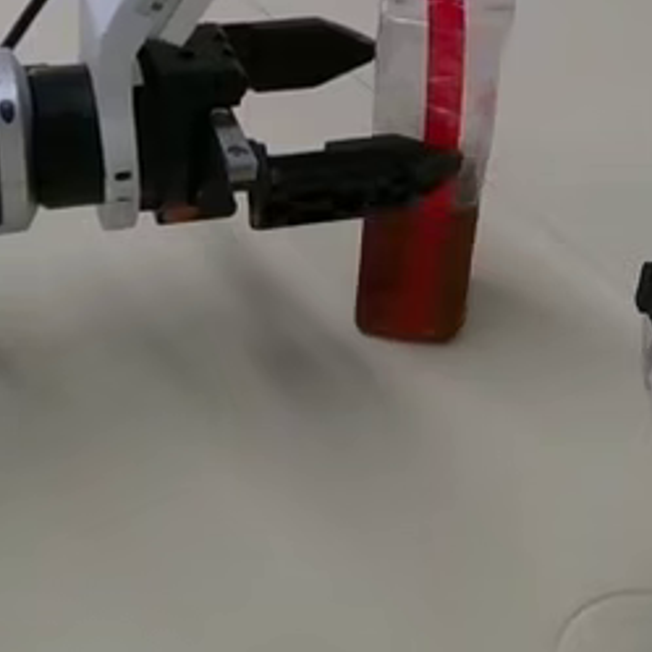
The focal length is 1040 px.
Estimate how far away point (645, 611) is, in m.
0.279
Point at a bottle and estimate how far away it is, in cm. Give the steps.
Location: (446, 11)
Endpoints: (375, 112), (491, 131)
Apparent size = sqrt((491 - 375)**2 + (131 - 112)**2) = 118 px
True size ~ 3.8 cm
Depth = focal length * true size / apparent size = 1040 * 3.8 / 118 = 33.5 cm
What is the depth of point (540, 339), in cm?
37.3
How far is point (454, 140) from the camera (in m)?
0.332
